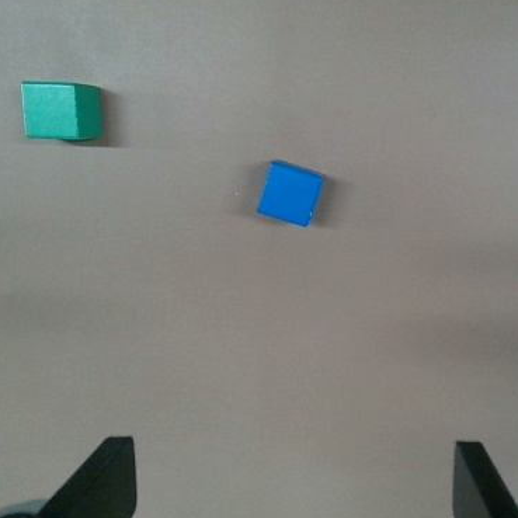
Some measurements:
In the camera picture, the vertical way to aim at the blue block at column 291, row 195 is up.
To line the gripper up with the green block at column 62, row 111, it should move 23.0 cm left and 15.0 cm up.
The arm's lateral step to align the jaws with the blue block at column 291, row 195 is 2.8 cm left.
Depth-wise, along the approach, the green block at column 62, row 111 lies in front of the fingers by 33.8 cm.
